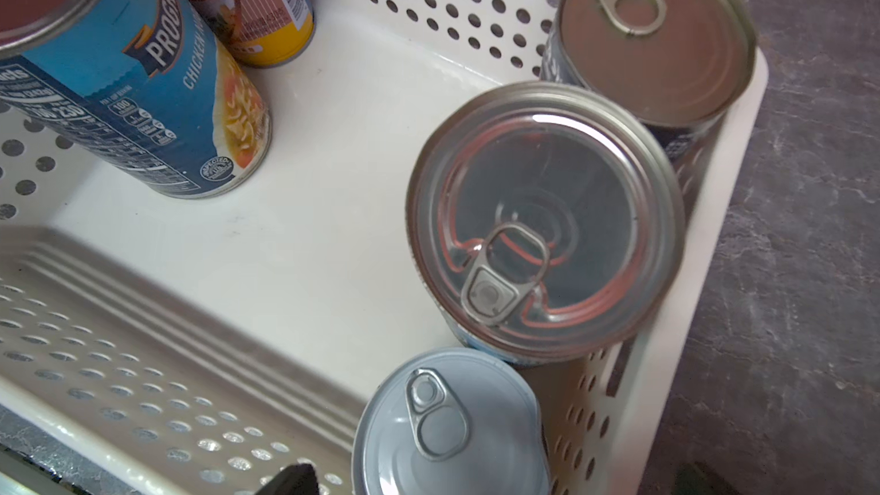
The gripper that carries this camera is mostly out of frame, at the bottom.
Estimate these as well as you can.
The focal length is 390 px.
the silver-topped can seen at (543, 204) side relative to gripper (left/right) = right
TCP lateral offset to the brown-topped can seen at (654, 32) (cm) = right 6.0
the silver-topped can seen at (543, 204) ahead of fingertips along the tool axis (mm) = 57
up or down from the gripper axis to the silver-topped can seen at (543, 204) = up
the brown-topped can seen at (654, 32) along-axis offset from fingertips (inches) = 4.0
